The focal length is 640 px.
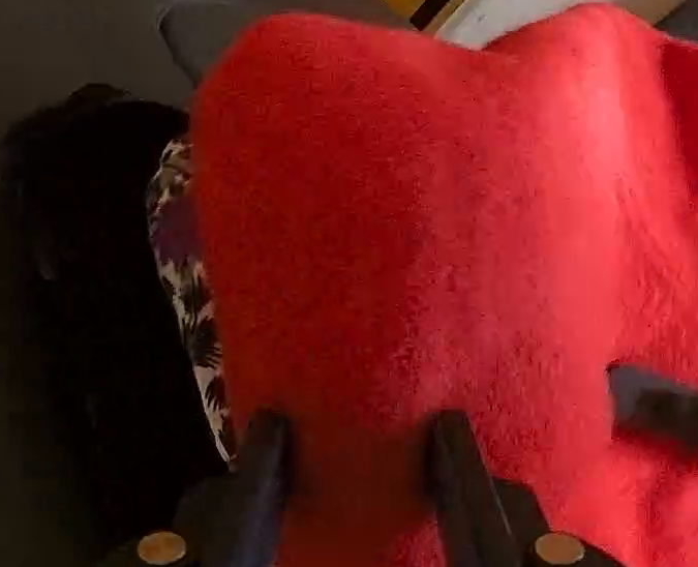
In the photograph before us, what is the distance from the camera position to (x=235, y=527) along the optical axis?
87 millimetres

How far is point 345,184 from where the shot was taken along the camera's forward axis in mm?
135

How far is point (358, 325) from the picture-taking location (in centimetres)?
12.8

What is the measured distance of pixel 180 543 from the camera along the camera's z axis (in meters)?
0.080

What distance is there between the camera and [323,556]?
0.126 metres

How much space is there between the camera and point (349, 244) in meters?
0.132

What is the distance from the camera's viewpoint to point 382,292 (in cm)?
12.9

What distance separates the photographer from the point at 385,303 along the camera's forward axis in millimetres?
128

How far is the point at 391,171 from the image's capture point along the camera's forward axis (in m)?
0.136
